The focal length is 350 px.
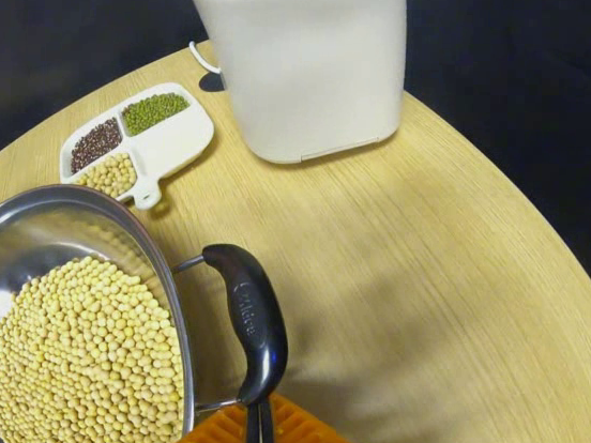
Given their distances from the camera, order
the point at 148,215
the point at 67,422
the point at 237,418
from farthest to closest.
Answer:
1. the point at 148,215
2. the point at 67,422
3. the point at 237,418

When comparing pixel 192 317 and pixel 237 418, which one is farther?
pixel 192 317

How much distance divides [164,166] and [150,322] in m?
0.142

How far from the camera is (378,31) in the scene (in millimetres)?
171

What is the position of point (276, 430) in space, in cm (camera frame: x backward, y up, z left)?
(-9.5, -7.6, 0.4)

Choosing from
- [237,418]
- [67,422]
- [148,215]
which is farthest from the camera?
[148,215]

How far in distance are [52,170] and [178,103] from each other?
6.50 inches

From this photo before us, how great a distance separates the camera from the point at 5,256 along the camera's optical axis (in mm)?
210

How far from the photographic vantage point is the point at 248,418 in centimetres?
10.1

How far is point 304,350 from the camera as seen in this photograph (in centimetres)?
18.0

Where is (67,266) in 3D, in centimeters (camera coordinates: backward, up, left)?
(-22.4, -3.3, 17.0)

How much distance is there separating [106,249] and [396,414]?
21.8 cm

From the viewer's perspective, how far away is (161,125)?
30.1cm

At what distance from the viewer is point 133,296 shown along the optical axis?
0.674ft

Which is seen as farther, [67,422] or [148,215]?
[148,215]

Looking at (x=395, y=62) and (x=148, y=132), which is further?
(x=148, y=132)

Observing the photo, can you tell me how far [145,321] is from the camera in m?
0.195

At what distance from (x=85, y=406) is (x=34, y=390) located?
5.3 cm

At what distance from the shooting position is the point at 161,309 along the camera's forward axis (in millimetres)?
197

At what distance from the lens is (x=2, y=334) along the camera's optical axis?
19.9 centimetres

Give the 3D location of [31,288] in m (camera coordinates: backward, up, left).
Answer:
(-0.218, -0.053, 0.208)

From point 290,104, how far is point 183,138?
0.393ft

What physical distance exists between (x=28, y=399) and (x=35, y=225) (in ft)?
0.494
